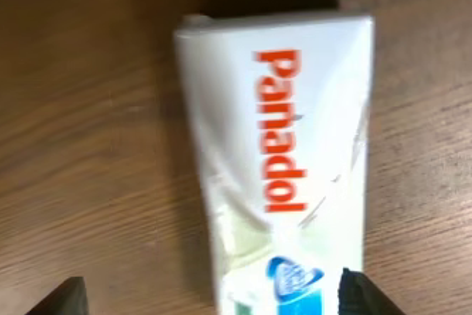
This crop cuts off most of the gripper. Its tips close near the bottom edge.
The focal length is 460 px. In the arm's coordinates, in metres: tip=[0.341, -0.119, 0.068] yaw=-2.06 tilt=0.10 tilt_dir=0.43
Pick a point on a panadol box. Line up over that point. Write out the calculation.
Panadol box: pixel (277, 70)
Spot straight below the gripper: (209, 186)
Gap right in the picture ≈ 0.019 m
Gap up in the picture ≈ 0.037 m
Picture right, in the arm's axes = (cos(yaw), sin(yaw)) = (cos(-2.06), sin(-2.06)) = (-0.470, -0.883)
Picture up, in the arm's axes = (-sin(yaw), cos(yaw)) = (0.883, -0.470)
Move = gap right · picture right + gap up · picture up = 0.019 · (-0.470, -0.883) + 0.037 · (0.883, -0.470) = (0.024, -0.034) m
New position = tip + move = (0.341, -0.119) + (0.024, -0.034) = (0.365, -0.153) m
Distance to move = √(0.024² + (-0.034)²) = 0.042 m
Lined up before moving (within 0.02 m)? 0.042 ≥ 0.02, so no
